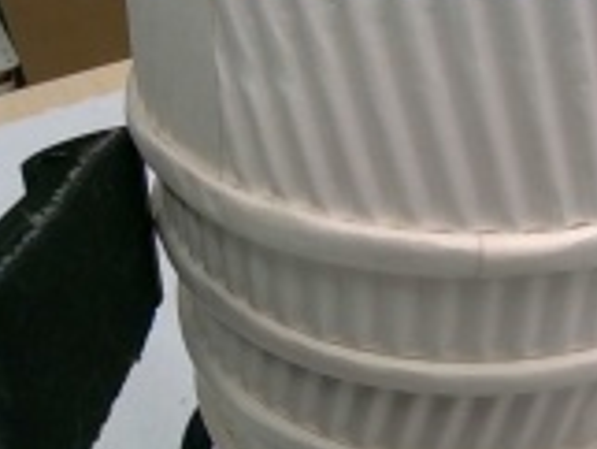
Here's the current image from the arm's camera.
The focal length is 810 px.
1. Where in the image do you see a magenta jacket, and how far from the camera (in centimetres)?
I can't see the magenta jacket here.
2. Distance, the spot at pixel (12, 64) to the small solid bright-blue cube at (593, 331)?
I don't see the small solid bright-blue cube anywhere in the frame.
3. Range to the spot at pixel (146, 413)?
I'd estimate 32.7 centimetres.
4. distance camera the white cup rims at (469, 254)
Its depth is about 6.0 centimetres.
